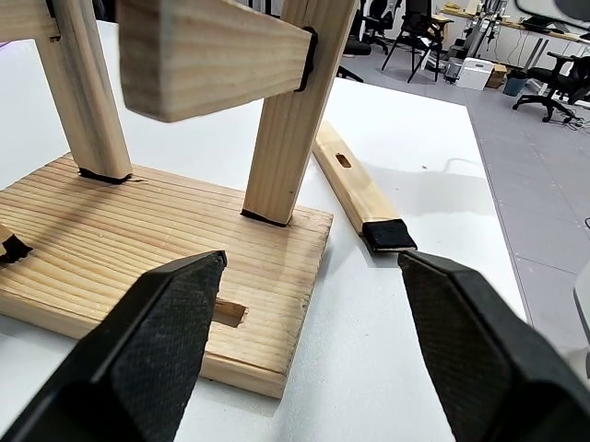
Q1. hey which is further back, the spot at pixel <342, 391> or the spot at pixel <50, 167>
A1. The spot at pixel <50, 167>.

Q2. The spot at pixel <161, 277> or the spot at pixel <37, 291>, farther from camera?
A2. The spot at pixel <37, 291>.

Q3. Depth reading at the spot at pixel <178, 308> in centimeters?
A3. Approx. 6.8 centimeters.

Q4. In this picture, how far from the camera is the spot at pixel <186, 102> in centimeters?
A4. Approx. 7.1 centimeters.

